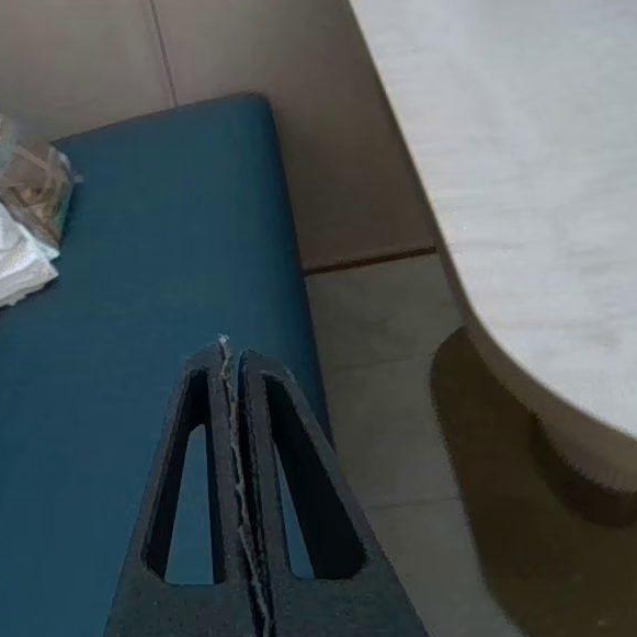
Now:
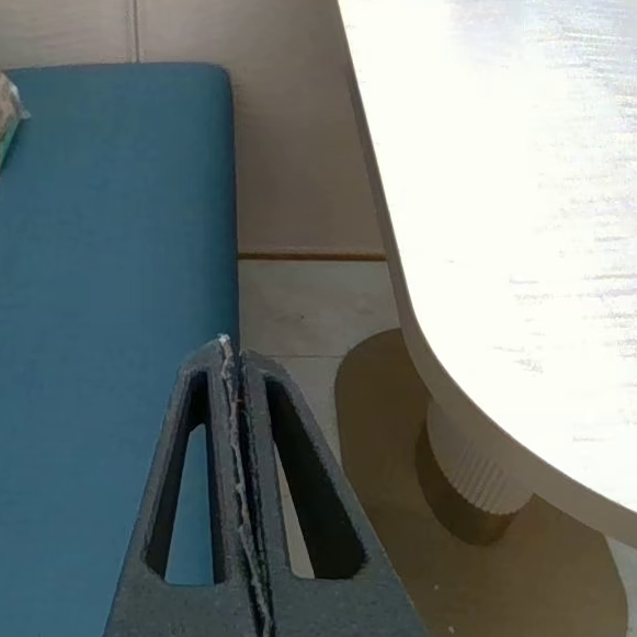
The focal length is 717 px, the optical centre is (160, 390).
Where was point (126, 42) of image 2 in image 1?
[162, 90]
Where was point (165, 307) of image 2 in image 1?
[238, 338]
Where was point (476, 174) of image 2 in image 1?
[520, 152]
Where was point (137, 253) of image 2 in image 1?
[203, 290]
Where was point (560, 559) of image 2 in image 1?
out of view
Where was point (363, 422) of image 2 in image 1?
[466, 417]
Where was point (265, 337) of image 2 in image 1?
[351, 346]
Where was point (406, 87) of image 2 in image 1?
[434, 79]
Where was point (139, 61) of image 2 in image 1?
[178, 105]
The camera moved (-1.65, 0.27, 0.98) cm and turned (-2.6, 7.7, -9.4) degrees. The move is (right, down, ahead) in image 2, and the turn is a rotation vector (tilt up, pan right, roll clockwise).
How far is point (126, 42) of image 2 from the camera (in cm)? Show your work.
Match in image 1: (162, 90)
Lens distortion: small
Without the rotation = (162, 90) rotated by (2.6, -7.7, 9.4) degrees = (118, 46)
Disparity in x = 118 - 126 = -8 px, too small to triangulate
Estimated depth ≈ 143.5 cm
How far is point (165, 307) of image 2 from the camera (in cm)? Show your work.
Match in image 1: (238, 338)
Lens distortion: small
Without the rotation = (238, 338) rotated by (2.6, -7.7, 9.4) degrees = (152, 311)
Disparity in x = 152 - 165 = -13 px
Pixels from centre = 152 - 160 = -8 px
Depth = (focal length * move right - pixels from centre * move ahead) / disparity = (717 * (-1.65) - (-8) * 0.98) / (-13) = (-1183.05 - (-7.84)) / (-13) = -1175.21 / (-13) = 90.4 cm
